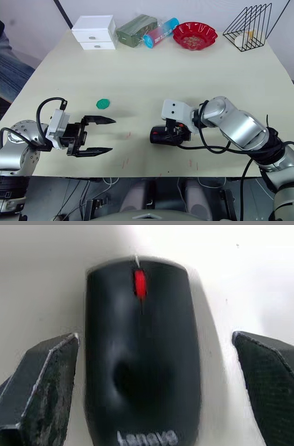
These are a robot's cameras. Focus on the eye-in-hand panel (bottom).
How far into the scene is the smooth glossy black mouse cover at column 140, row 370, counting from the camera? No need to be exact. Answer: 13cm.
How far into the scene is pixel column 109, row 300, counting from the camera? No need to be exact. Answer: 14cm.
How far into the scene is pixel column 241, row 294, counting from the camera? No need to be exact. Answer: 18cm.
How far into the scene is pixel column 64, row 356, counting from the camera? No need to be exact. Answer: 8cm.
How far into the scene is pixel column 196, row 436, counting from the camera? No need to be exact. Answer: 15cm.
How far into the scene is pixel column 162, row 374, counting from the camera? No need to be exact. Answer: 14cm.
